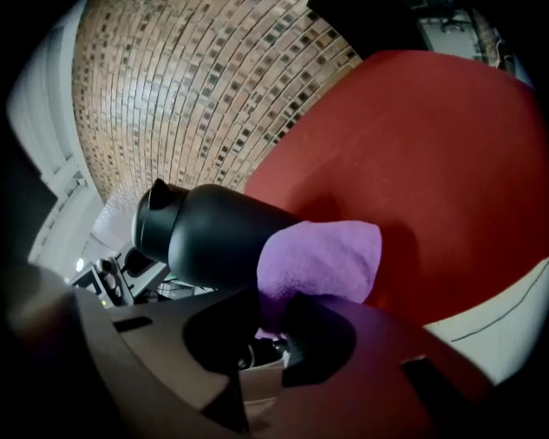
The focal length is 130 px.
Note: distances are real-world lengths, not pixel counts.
Question: Tell me how far it is between pixel <351, 138> and pixel <243, 148>. Reply in plain English.
Answer: Somewhere around 72.4cm.

Question: Measure the straight-line distance from pixel <373, 287> to pixel <271, 191>. Reply in plain English.
Answer: Somewhere around 33.7cm.

Question: Compared with pixel <202, 146>, is pixel <306, 266> farther from the camera?
Answer: no

Question: What's the depth of pixel <351, 138> in this frame? Reply in plain English.
Answer: The camera is 19.8cm from pixel <351, 138>.

Question: What's the distance from my viewpoint to pixel <373, 287>? Reply in plain English.
Answer: 11.0cm from the camera.

Question: Estimate the distance from the camera to pixel <271, 191>. Reply in plain English.
Answer: I'd estimate 38.6cm.

Question: what is distance between pixel <202, 146> and pixel <266, 104>
Reply in plain English.
Answer: I'd say 48.6cm.

